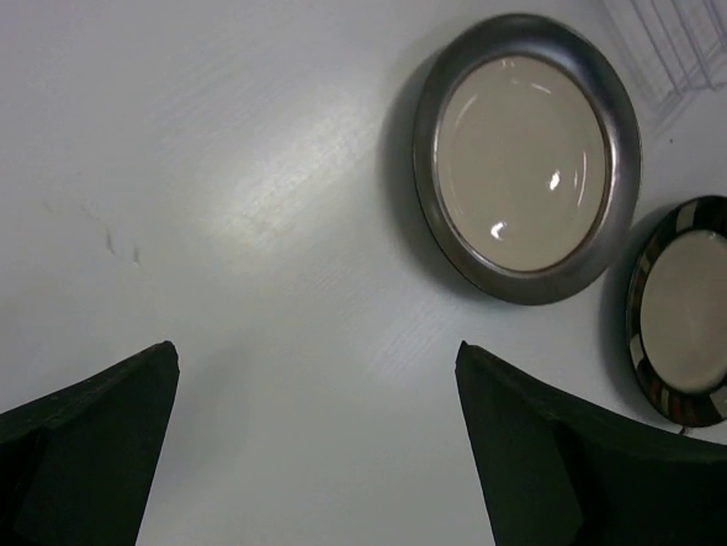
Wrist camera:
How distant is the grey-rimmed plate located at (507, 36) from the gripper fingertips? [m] Around 0.327 m to the grey-rimmed plate located at (507, 36).
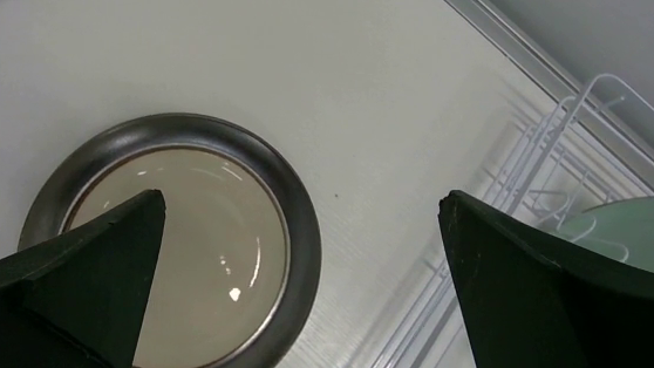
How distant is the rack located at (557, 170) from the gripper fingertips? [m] Around 0.407 m to the rack located at (557, 170).
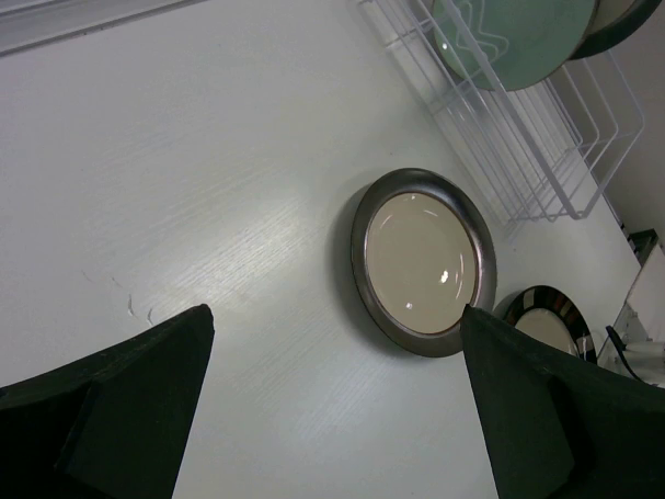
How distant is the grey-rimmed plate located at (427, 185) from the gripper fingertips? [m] Around 0.401 m to the grey-rimmed plate located at (427, 185).
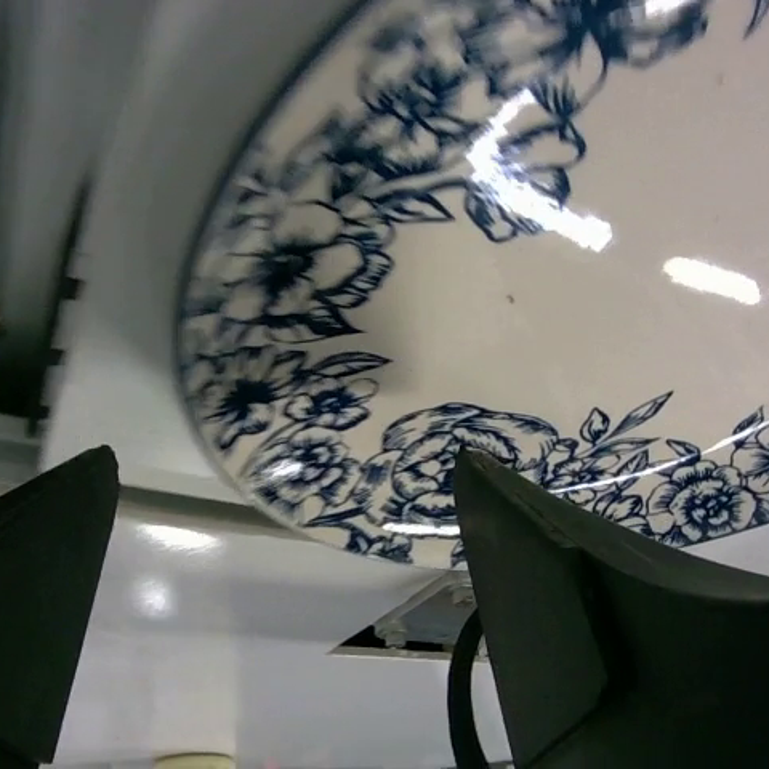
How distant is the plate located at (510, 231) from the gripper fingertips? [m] Around 0.072 m to the plate located at (510, 231).
